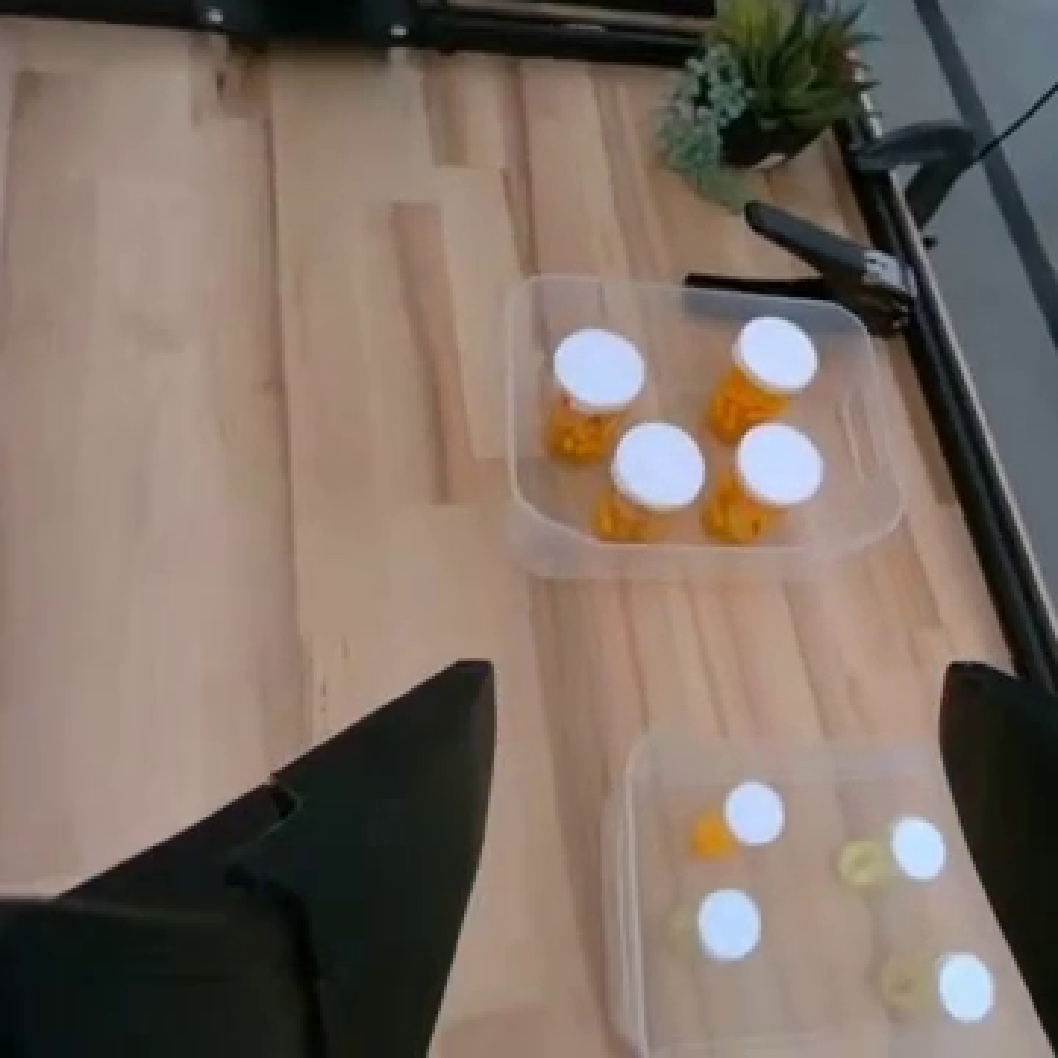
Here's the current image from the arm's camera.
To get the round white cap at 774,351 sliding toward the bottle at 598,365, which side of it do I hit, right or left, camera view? Right
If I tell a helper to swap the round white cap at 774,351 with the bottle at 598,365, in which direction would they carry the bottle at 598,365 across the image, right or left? Right
